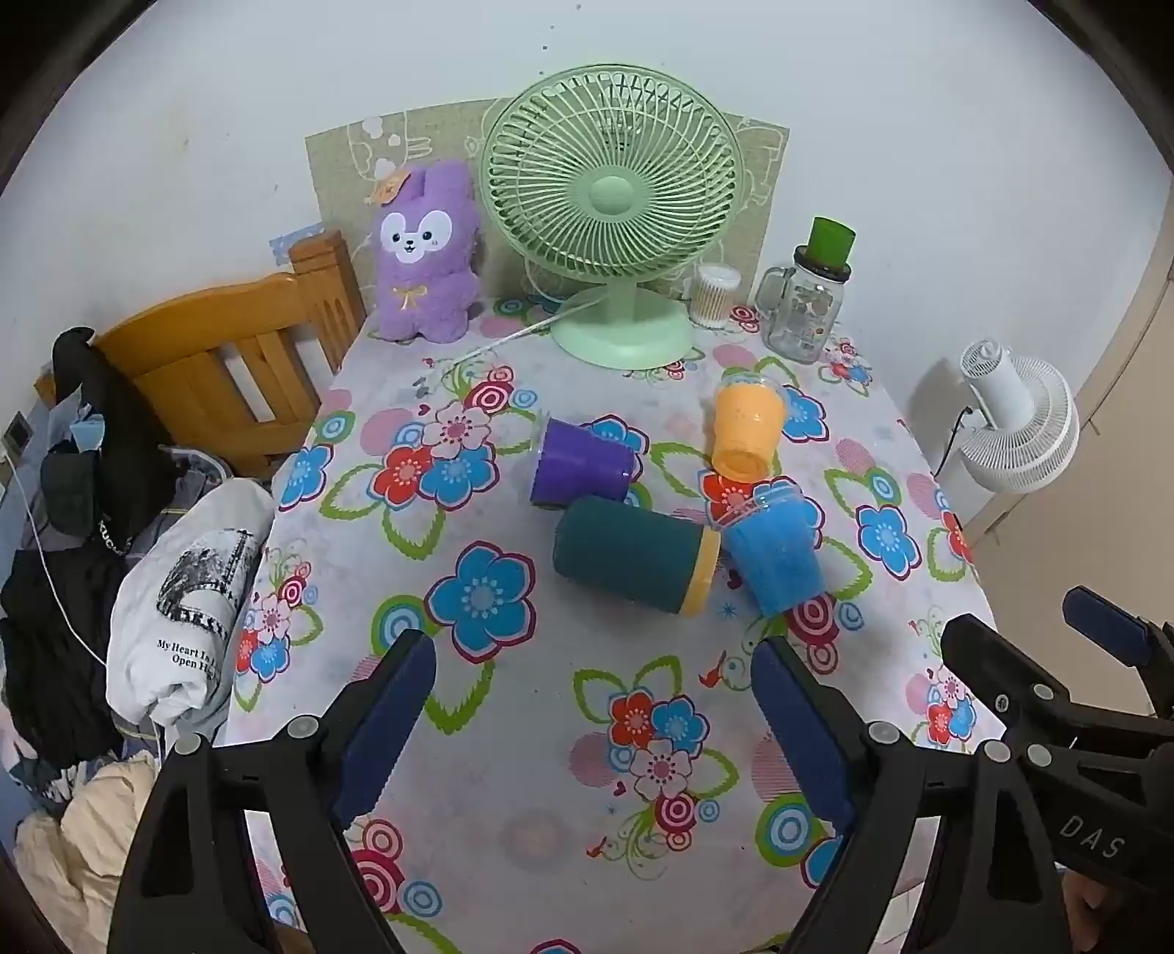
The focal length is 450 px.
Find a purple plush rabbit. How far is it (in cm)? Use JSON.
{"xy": [426, 254], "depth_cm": 42.5}
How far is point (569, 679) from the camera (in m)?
0.30
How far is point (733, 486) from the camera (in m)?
0.40
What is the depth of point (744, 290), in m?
0.58
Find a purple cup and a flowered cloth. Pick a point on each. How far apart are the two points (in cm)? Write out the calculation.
Purple cup: pixel (584, 464), depth ≈ 33.5 cm
Flowered cloth: pixel (514, 734), depth ≈ 27.5 cm
Offset across the image ≈ 19.1 cm
Depth offset = 33.5 − 27.5 = 6.0 cm
Total distance = √(offset across the image² + depth offset²) = √(19.1² + 6.0²) = 20.0 cm
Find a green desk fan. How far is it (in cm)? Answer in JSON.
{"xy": [613, 199], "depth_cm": 28.9}
